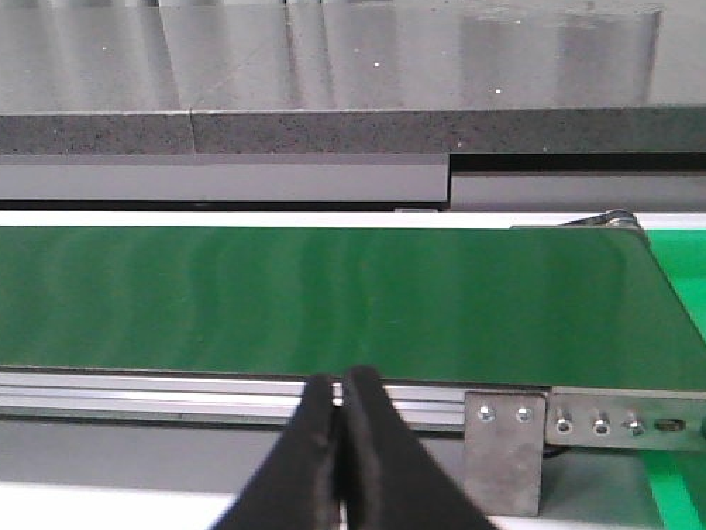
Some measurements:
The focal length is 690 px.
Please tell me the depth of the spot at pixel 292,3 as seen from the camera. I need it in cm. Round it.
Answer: Around 117 cm.
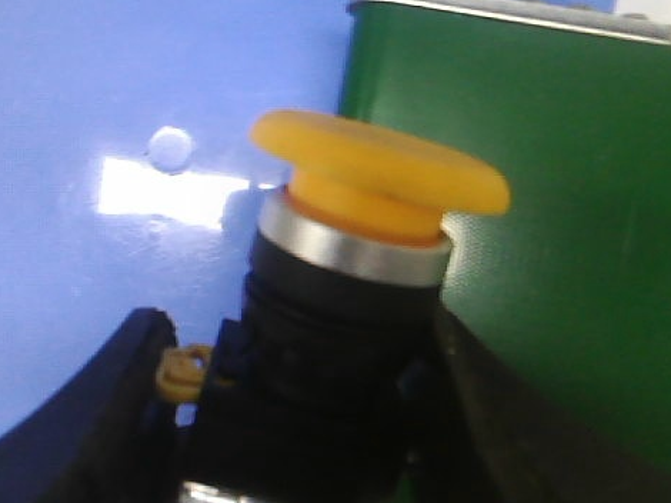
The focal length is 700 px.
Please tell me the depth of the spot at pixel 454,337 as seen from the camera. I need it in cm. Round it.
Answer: Around 11 cm.
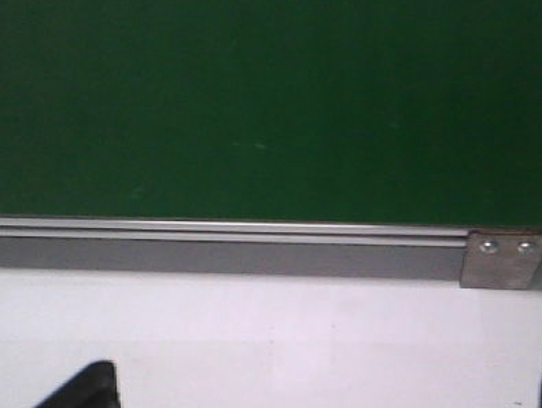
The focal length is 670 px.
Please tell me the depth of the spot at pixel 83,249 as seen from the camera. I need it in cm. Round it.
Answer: Around 39 cm.
